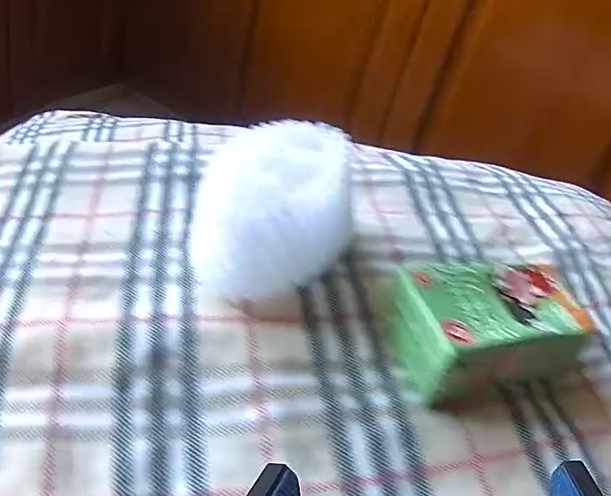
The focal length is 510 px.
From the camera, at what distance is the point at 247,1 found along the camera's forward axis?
0.985m

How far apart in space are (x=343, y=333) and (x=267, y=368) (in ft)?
0.126

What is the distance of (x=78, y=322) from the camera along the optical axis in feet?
0.635

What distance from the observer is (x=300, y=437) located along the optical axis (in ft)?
0.558

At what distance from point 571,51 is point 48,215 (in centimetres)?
67.3

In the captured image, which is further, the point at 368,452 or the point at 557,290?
the point at 557,290

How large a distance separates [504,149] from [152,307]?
68.0cm

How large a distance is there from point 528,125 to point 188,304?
2.159 feet

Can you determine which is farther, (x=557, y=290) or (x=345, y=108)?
(x=345, y=108)

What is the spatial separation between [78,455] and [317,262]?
0.121 meters

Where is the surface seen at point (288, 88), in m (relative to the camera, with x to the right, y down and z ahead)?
(-0.044, -0.322, 1.001)

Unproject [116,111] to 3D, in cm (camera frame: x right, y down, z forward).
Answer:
(-52.4, -38.2, 130.0)

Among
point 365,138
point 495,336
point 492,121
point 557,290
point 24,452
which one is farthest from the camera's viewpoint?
point 365,138

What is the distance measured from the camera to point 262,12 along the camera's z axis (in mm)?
970

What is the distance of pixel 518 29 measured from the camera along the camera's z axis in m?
0.658

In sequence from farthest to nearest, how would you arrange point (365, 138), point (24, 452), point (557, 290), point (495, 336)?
1. point (365, 138)
2. point (557, 290)
3. point (495, 336)
4. point (24, 452)

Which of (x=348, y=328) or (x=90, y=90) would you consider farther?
(x=90, y=90)

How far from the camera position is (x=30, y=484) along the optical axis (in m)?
0.137

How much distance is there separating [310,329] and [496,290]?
8.1 centimetres

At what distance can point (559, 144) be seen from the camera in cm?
68.3

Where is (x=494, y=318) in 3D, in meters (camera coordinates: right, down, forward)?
(0.074, 0.027, 0.190)

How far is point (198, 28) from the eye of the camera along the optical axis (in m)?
1.110

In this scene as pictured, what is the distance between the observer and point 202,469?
15.5 centimetres
